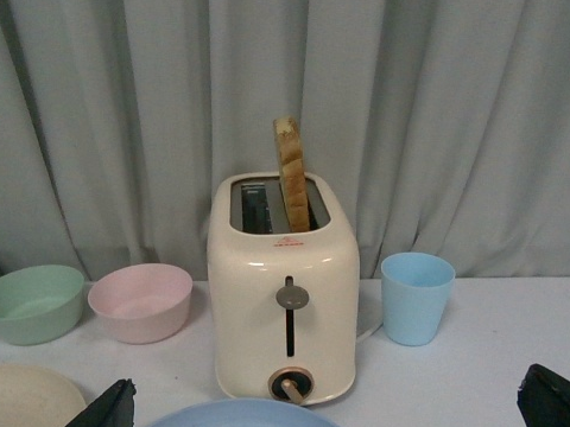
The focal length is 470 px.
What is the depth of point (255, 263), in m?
0.36
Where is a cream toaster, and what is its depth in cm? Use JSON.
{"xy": [284, 287], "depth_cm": 35.4}
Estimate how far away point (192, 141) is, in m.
0.51
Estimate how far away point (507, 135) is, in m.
0.51
